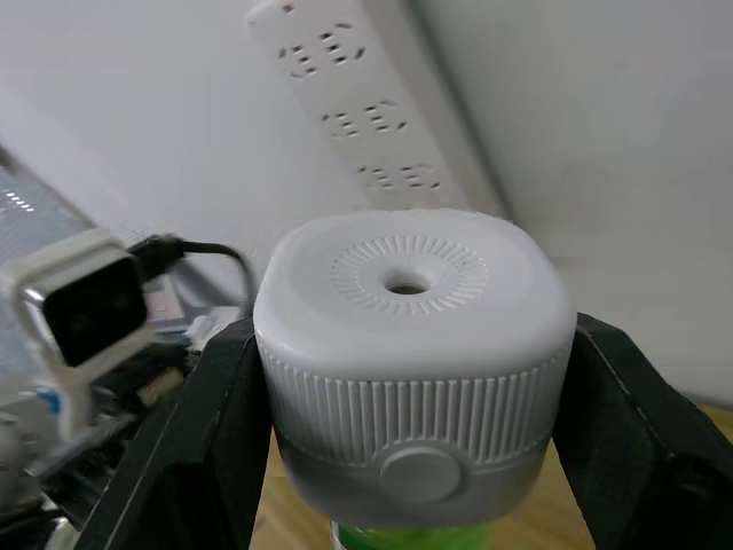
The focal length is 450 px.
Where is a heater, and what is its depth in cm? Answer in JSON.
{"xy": [411, 344], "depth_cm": 6.6}
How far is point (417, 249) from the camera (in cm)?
9.6
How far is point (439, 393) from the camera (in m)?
0.067
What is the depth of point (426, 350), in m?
0.066
